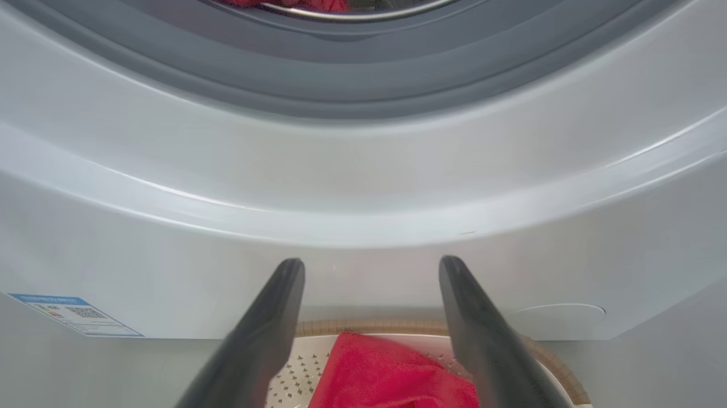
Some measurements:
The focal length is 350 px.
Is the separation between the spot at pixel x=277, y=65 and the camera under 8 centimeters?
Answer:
No.
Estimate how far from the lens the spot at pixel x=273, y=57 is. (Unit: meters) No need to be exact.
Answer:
Around 0.18 meters.
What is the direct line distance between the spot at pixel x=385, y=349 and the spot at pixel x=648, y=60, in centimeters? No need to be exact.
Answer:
Around 24 centimeters.
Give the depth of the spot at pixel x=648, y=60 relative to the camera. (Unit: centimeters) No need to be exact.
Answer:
Around 13 centimeters.
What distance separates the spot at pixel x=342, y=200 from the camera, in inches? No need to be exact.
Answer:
Around 8 inches.
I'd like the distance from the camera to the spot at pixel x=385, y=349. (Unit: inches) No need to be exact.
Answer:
Around 10 inches.
